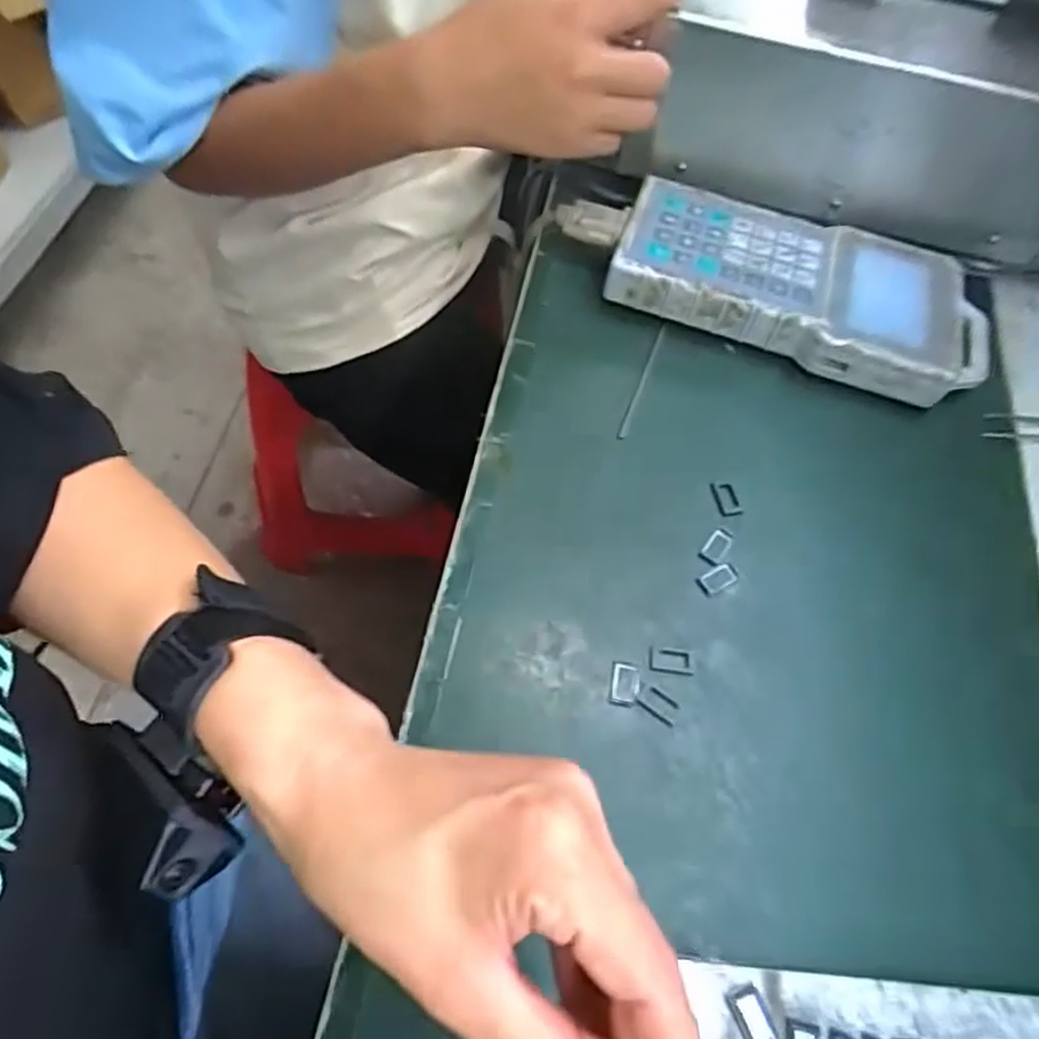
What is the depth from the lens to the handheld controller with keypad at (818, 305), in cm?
44.9
